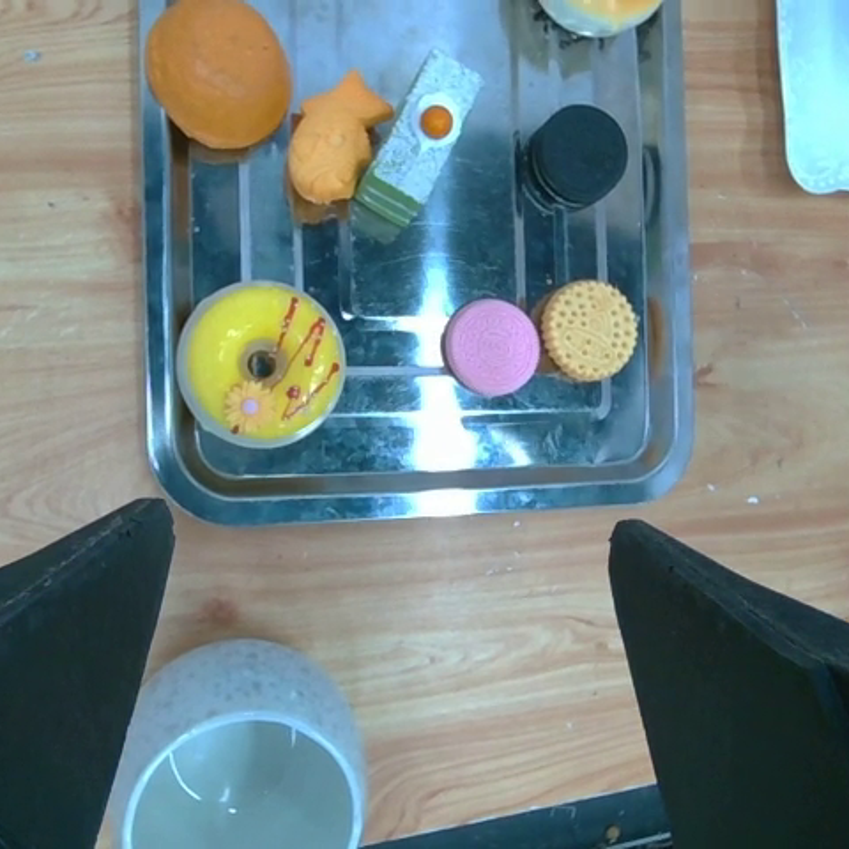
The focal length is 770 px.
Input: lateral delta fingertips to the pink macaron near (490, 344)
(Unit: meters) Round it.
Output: Right by 0.04 meters
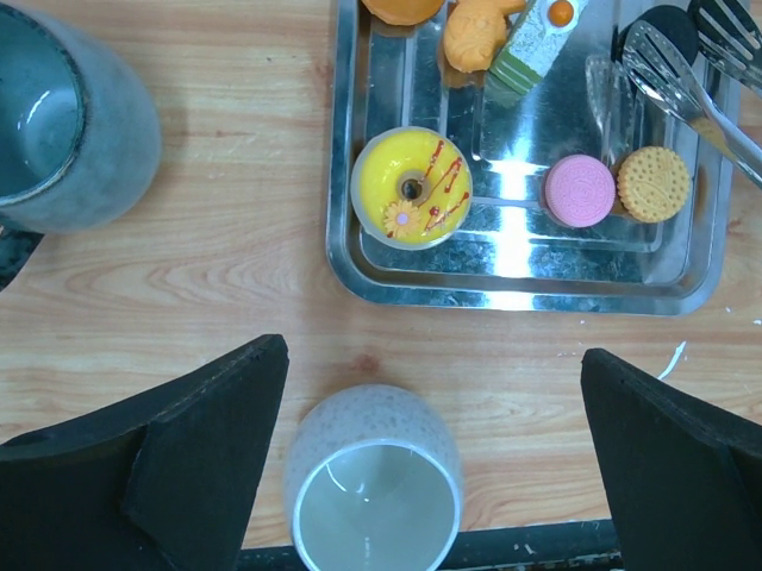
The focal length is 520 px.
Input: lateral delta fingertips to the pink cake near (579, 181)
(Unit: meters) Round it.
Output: Right by 0.09 meters
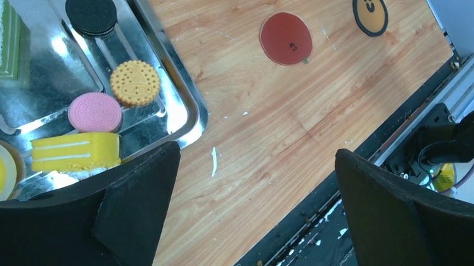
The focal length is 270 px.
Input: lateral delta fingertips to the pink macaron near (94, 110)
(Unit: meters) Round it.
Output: Left by 0.16 meters
